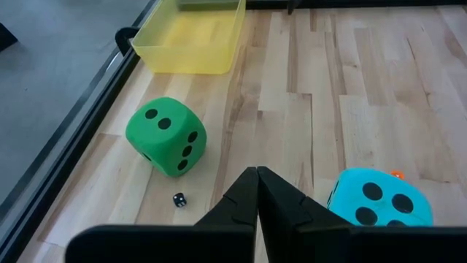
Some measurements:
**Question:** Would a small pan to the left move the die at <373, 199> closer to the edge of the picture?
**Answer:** yes

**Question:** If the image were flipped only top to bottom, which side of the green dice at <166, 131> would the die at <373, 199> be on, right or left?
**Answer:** right

